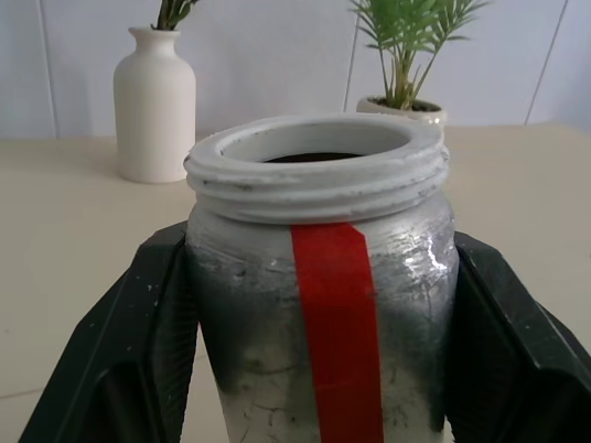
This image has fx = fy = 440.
Question: If I'm looking through this camera, how far away is the surface at column 401, row 119? Tell me briefly.
Answer: Roughly 3.3 inches from the viewpoint.

Question: The surface at column 396, row 362 closer than 5 inches to the lens?
Answer: yes

Question: 5 inches — is the surface at column 222, row 391 closer than that to the camera?
Answer: yes

Question: Say the depth of the jar at column 321, row 272. Answer in a sentence.
Answer: The jar at column 321, row 272 sits about 2.4 inches away.

Question: For the log: distance between the jar at column 321, row 272 and the surface at column 396, row 362? Tell me briefly.
Answer: 0.7 inches

Question: How much is the distance from the surface at column 257, row 368 to the surface at column 401, row 119? Tell me briefly.
Answer: 2.1 inches or so.

